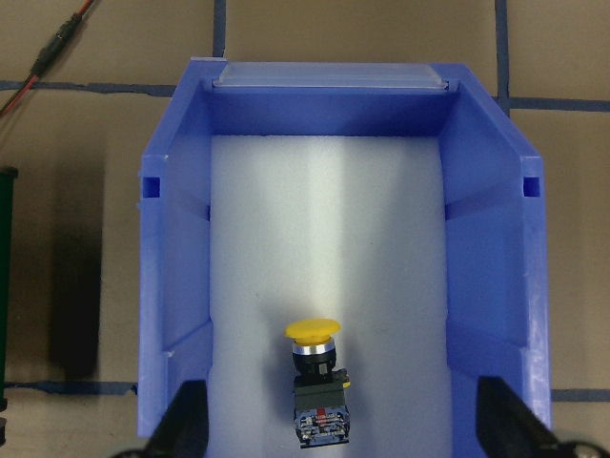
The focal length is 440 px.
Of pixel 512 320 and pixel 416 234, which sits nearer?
pixel 512 320

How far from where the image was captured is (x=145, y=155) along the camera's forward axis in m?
0.219

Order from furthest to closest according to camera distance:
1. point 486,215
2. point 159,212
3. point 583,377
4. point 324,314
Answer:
point 583,377 > point 324,314 > point 486,215 > point 159,212

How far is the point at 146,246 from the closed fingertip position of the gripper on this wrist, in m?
0.116

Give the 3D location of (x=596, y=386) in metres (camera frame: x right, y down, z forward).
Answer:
(0.232, 0.126, 0.353)

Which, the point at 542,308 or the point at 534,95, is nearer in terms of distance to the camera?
the point at 542,308

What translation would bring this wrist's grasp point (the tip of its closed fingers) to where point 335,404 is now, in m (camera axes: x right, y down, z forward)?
(0.006, 0.055, 0.125)

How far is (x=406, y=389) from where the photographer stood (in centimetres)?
32.1

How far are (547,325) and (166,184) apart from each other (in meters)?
0.203

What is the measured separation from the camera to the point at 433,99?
0.999 feet

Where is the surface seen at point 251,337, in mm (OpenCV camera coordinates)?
(-41, 79, 322)

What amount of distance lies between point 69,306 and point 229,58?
9.36 inches

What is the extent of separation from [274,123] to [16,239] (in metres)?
0.225

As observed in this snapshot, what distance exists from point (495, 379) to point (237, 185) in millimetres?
234

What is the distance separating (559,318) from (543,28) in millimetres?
245

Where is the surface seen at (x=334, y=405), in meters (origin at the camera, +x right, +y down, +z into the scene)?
(0.017, 0.113, 0.285)

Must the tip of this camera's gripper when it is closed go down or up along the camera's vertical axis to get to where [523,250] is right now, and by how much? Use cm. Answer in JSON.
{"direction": "up", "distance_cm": 4.7}

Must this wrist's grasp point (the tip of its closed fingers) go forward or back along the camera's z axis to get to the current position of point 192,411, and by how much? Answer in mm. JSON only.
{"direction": "back", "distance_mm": 32}

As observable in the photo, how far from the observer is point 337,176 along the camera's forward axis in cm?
33.4

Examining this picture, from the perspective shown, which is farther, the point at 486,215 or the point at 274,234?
the point at 274,234

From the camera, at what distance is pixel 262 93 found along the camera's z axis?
299 millimetres

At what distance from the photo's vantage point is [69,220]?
0.354 m

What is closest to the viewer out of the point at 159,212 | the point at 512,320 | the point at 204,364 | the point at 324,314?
the point at 159,212

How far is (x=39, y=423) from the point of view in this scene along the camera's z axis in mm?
341

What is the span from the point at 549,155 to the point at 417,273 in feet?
0.518

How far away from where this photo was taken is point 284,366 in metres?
0.322

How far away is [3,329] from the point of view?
31.2 centimetres
